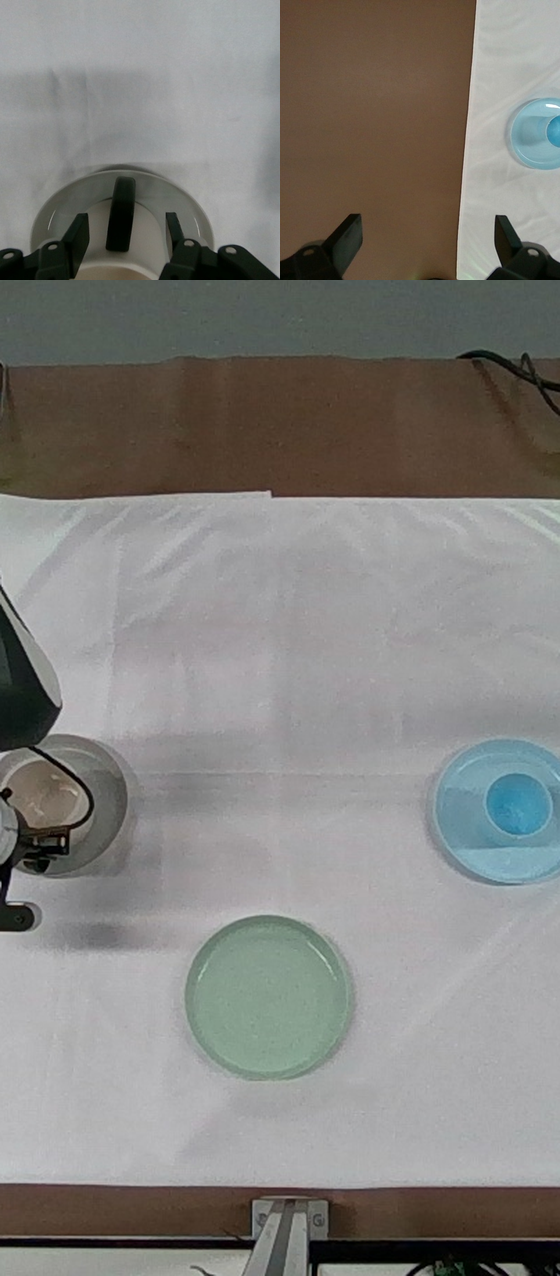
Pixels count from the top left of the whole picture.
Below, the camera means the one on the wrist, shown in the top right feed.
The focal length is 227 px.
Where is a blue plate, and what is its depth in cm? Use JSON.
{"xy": [523, 142], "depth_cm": 58.3}
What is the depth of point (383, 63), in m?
0.581
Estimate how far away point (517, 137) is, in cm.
58.1
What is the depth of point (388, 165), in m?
0.623
